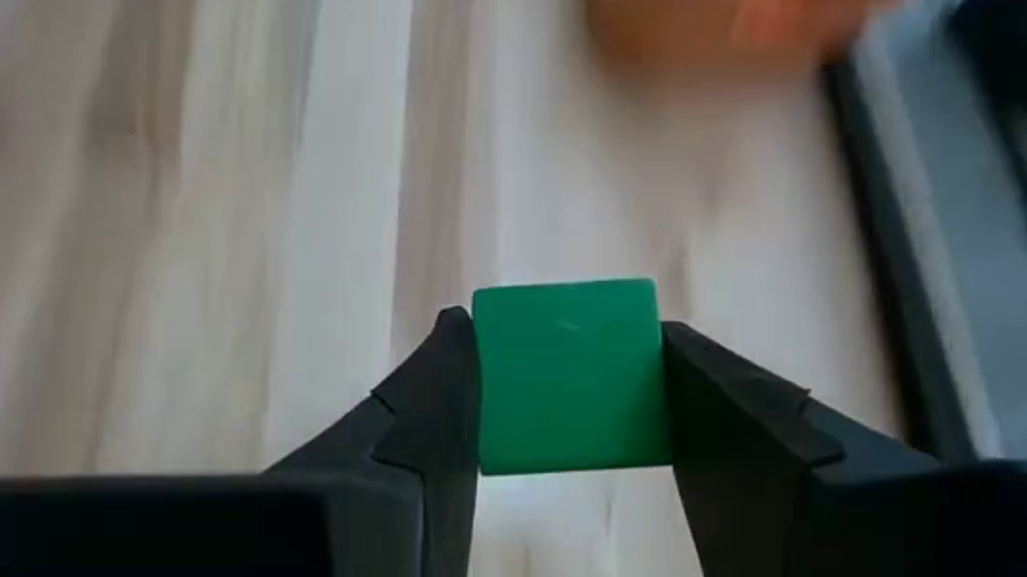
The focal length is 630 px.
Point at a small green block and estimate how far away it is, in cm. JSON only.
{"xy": [570, 337], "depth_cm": 9.6}
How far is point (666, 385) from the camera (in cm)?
9.4
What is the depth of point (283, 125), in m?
0.270
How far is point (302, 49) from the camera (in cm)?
28.7
